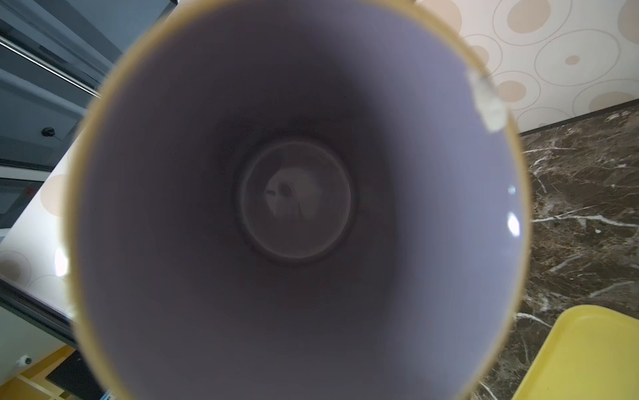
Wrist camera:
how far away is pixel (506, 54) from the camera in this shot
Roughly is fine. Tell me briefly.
The depth at pixel (506, 54) is 45 cm.
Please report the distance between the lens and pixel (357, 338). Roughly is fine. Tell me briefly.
Pixel (357, 338) has a depth from the camera of 8 cm.
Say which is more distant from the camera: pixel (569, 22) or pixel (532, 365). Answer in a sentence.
Between pixel (569, 22) and pixel (532, 365), the greater distance from the camera belongs to pixel (569, 22).
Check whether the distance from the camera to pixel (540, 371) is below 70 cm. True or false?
True.
